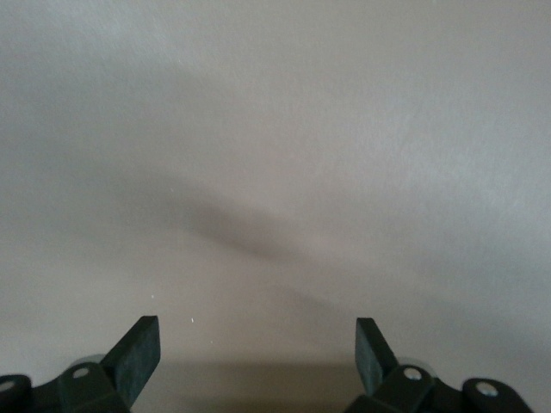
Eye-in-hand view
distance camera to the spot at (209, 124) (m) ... 0.222
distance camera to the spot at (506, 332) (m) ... 0.260
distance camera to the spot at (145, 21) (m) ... 0.207
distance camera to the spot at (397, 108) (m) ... 0.218
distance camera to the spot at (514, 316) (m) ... 0.256
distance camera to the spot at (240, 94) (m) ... 0.217
